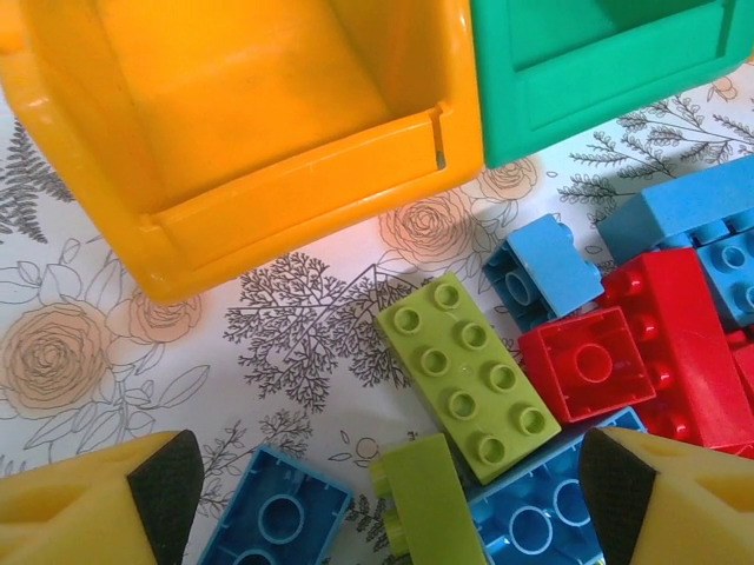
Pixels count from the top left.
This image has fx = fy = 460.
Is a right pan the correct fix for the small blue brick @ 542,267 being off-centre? Yes
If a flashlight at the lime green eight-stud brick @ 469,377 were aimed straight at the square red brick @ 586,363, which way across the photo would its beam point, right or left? Right
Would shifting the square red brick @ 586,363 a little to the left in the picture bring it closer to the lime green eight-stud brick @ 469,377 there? Yes
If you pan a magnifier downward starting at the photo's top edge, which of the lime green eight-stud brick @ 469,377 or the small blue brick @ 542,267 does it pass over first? The small blue brick
